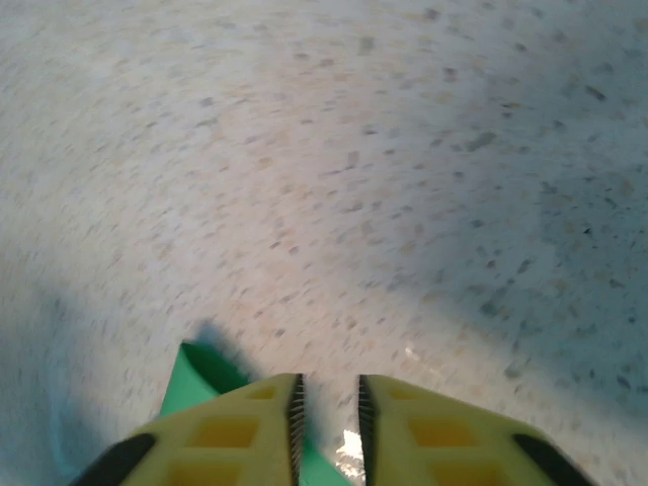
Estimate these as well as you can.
distance from fingertips to the green paper sheet at (204, 375) (cm)? Just the number.
7.7
